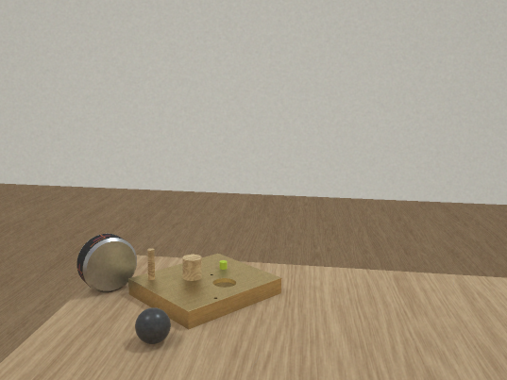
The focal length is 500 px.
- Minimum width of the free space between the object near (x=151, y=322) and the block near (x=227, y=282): 3.0 centimetres
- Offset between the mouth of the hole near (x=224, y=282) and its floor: 0.6 centimetres
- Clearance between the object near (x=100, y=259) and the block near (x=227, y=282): 1.5 centimetres
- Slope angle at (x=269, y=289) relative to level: 90°
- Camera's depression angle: 12°
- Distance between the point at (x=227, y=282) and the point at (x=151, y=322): 18.5 centimetres
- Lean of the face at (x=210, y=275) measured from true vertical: 89°
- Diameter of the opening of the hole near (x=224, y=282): 3.5 centimetres
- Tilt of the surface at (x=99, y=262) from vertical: 0°
